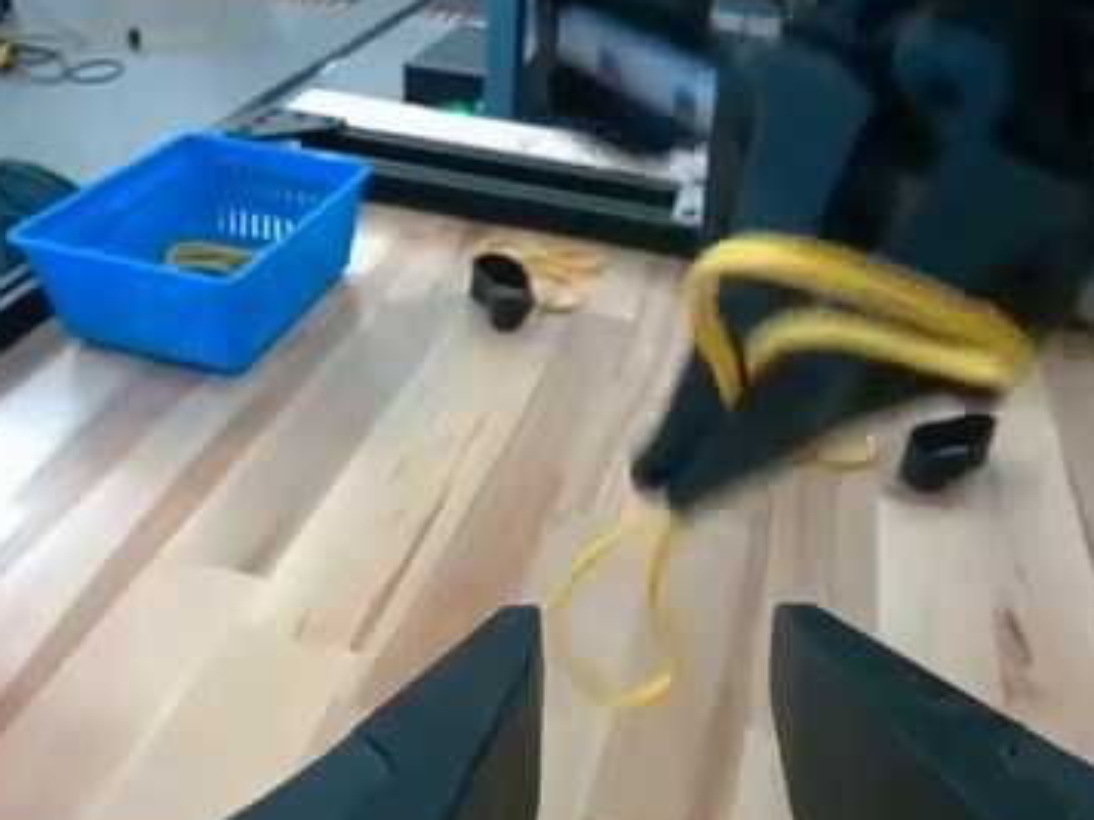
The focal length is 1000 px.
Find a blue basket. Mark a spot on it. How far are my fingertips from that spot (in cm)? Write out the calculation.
Where the fingertips would meet: at (670, 655), depth ≈ 11.0 cm
Blue basket: at (247, 195), depth ≈ 55.7 cm
Forward = object depth − fingertip depth = 55.7 − 11.0 = 44.7 cm
Right of the fingertips ≈ -19.6 cm
Down from the fingertips ≈ -18.0 cm
Total distance = √(forward² + right² + down²) = √(44.7² + (-19.6)² + (-18.0)²) = 52.0 cm
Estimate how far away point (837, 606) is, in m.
0.378
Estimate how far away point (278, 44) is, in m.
3.657
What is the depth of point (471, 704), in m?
0.079
